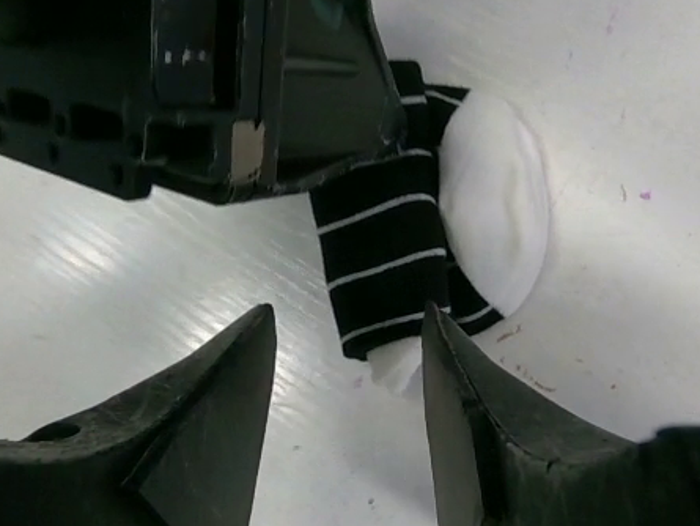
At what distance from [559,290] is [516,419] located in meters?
0.12

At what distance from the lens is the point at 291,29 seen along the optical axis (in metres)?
0.12

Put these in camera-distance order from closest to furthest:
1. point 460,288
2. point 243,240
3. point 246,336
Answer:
point 246,336, point 460,288, point 243,240

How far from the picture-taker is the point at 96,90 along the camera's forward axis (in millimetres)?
91

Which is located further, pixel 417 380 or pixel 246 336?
pixel 417 380

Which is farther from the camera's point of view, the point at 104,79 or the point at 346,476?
the point at 346,476

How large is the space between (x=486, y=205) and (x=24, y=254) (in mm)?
162

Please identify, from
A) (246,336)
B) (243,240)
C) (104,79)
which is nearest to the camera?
(104,79)

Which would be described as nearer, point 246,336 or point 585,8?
point 246,336

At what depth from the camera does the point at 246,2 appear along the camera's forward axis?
0.297 feet

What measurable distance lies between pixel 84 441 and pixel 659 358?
0.17 metres

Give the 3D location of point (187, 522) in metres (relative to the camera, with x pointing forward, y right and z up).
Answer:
(0.080, -0.021, -0.033)

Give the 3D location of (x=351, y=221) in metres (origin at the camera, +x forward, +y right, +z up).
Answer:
(0.175, 0.001, 0.012)

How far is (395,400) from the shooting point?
0.655 ft

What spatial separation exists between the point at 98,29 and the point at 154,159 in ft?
0.06

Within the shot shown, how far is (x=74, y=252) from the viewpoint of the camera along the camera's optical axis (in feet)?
0.72

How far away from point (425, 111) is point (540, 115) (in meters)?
0.04

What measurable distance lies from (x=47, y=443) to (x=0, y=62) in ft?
0.22

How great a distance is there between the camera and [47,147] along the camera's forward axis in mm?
108

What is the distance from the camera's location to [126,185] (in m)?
0.10

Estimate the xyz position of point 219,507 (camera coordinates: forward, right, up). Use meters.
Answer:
(0.096, -0.020, -0.037)

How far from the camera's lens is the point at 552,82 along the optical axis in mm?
196

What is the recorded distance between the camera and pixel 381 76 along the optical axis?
0.15 m
